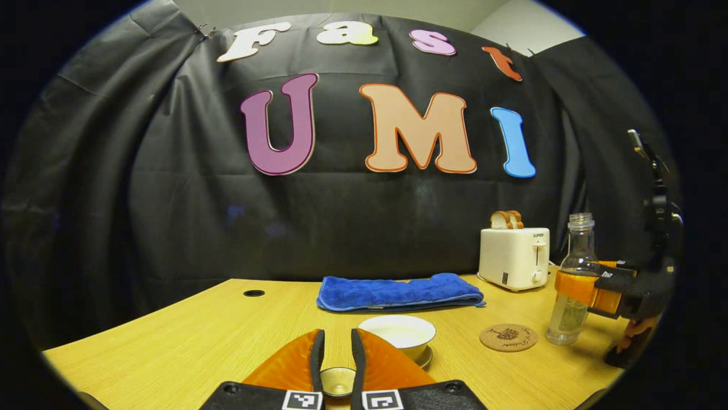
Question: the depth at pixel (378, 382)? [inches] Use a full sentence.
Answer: Measured from the camera, pixel (378, 382) is 2.7 inches away.

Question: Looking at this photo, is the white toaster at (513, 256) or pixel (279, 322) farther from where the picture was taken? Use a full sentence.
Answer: Measured from the camera, the farther of the white toaster at (513, 256) and pixel (279, 322) is the white toaster at (513, 256).

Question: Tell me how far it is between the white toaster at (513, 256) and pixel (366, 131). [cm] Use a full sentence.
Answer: The distance of the white toaster at (513, 256) from pixel (366, 131) is about 52.1 centimetres.

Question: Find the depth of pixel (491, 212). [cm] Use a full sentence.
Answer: Pixel (491, 212) has a depth from the camera of 64.3 centimetres.

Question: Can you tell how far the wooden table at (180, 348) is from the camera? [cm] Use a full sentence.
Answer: From the lens, the wooden table at (180, 348) is about 17.2 centimetres away.

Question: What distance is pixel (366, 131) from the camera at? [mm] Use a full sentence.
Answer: Pixel (366, 131) has a depth from the camera of 628 millimetres.

